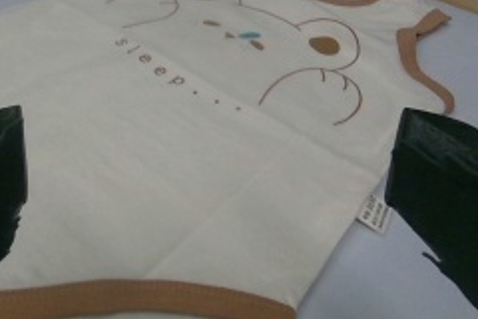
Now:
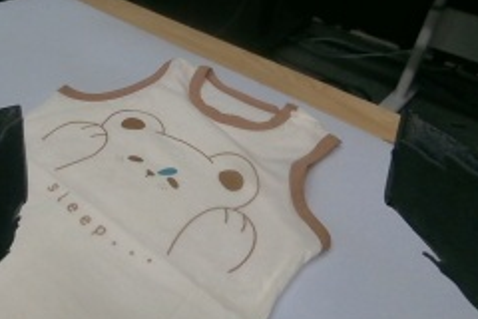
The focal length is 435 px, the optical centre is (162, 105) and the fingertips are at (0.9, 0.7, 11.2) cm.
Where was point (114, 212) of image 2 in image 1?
[193, 66]
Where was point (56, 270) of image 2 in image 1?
[131, 111]
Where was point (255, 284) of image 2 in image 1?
[369, 137]
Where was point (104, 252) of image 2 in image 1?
[185, 98]
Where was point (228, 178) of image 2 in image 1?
[320, 43]
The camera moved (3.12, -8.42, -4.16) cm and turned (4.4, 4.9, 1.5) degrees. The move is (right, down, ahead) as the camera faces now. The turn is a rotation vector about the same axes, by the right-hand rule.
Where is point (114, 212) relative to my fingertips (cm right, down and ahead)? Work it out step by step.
Same point in image 1: (193, 66)
Lens distortion: small
With the camera's turn undone = (193, 66) rotated by (-4.4, -4.9, -1.5) degrees = (155, 99)
Disparity in y = 99 − 212 = -113 px
Pixels from centre = 99 − 105 = -6 px
Depth = (focal length × move down − pixels from centre × move ahead) ÷ disparity = (435 × (-8.42) − (-6) × (-4.16)) ÷ (-113) = (-3662.7 − 24.96) ÷ (-113) = -3687.66 ÷ (-113) = 32.6 cm
Right of the camera = (x − centre x) × depth ÷ focal length = (114 − 162) × 32.6 ÷ 435 = -3.6 cm
Down from the camera = (y − centre y) × depth ÷ focal length = (212 − 105) × 32.6 ÷ 435 = 8.0 cm
From the fingertips = (right, down, depth) − fingertips = (-3.6, 8.0, 32.6) − (0.9, 0.7, 11.2) = (-4.5, 7.3, 21.4) cm
Between the fingers? no
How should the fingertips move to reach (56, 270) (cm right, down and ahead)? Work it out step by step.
Same point in image 1: (131, 111)
Lens distortion: small
With the camera's turn undone = (131, 111) rotated by (-4.4, -4.9, -1.5) degrees = (94, 146)
Disparity in y = 146 − 270 = -124 px
Pixels from centre = 146 − 105 = 41 px
Depth = (focal length × move down − pixels from centre × move ahead) ÷ disparity = (435 × (-8.42) − 41 × (-4.16)) ÷ (-124) = (-3662.7 − (-170.56)) ÷ (-124) = -3492.14 ÷ (-124) = 28.2 cm
Right of the camera = (x − centre x) × depth ÷ focal length = (56 − 162) × 28.2 ÷ 435 = -6.9 cm
Down from the camera = (y − centre y) × depth ÷ focal length = (270 − 105) × 28.2 ÷ 435 = 10.7 cm
From the fingertips = (right, down, depth) − fingertips = (-6.9, 10.7, 28.2) − (0.9, 0.7, 11.2) = (-7.8, 10.0, 17.0) cm
Between the fingers? no
